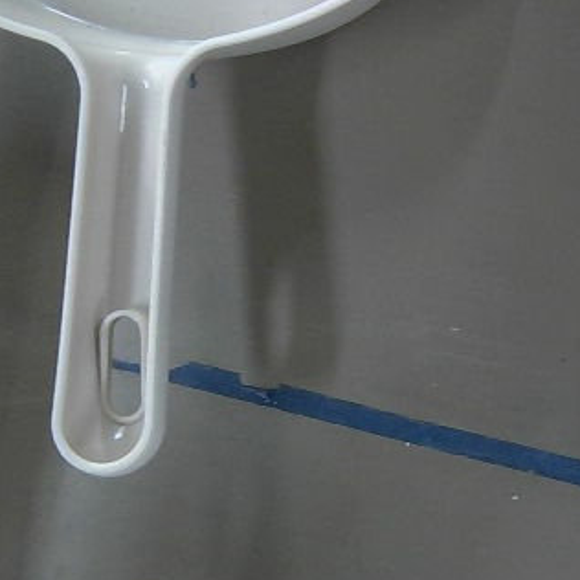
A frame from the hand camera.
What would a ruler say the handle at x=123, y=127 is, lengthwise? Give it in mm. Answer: 123
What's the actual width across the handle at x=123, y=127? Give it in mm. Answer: 28
